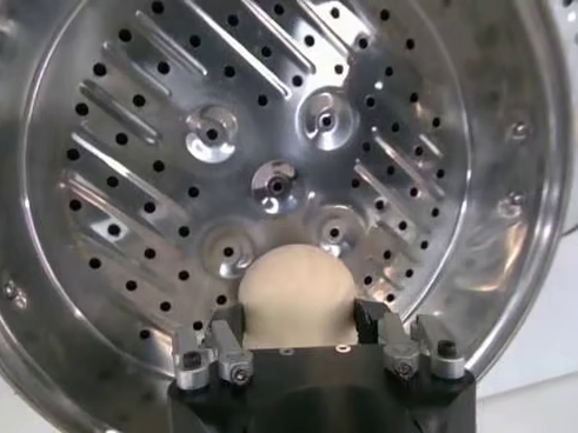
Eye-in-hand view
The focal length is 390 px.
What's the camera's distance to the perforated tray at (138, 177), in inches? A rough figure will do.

9 inches

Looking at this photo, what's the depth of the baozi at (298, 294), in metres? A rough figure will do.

0.22 metres

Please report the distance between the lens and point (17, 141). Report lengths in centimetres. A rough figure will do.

19 centimetres

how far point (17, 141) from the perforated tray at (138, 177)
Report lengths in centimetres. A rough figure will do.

6 centimetres

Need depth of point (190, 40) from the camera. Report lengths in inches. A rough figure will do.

9 inches

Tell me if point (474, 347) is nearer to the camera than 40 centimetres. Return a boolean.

true

